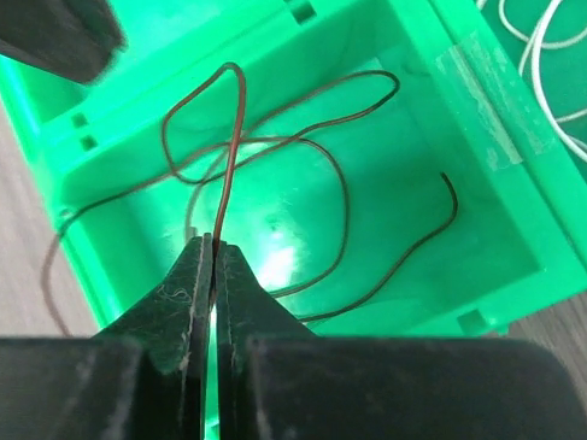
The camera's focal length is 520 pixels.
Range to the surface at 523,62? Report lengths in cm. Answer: 22.5 cm
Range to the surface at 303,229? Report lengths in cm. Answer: 25.0 cm
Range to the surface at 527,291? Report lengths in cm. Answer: 16.3 cm
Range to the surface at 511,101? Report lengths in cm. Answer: 16.2 cm
